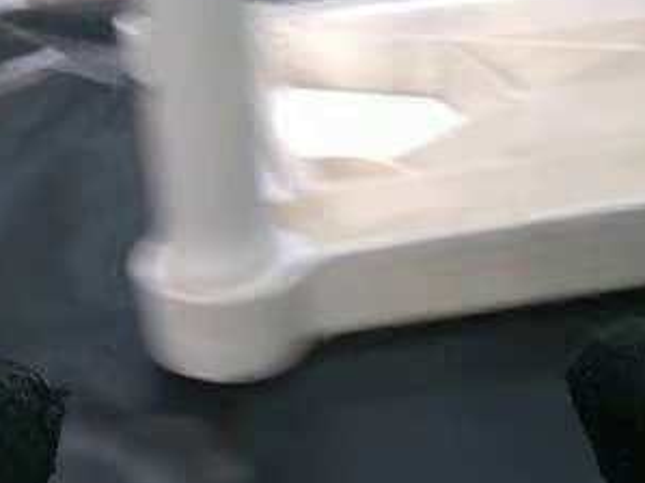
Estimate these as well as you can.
Is it the spot at (3,453) or the spot at (223,376) that's closer to the camera?
the spot at (3,453)

Is it the spot at (16,31) or the spot at (322,339) that's closer to the camera?
the spot at (322,339)

From the spot at (16,31), how far is the spot at (337,70)?
32.1 cm

Can you measure the spot at (3,453) to the spot at (335,48)?
43.8 cm

Guess how far the spot at (335,48) is from the lens.
50.0 cm

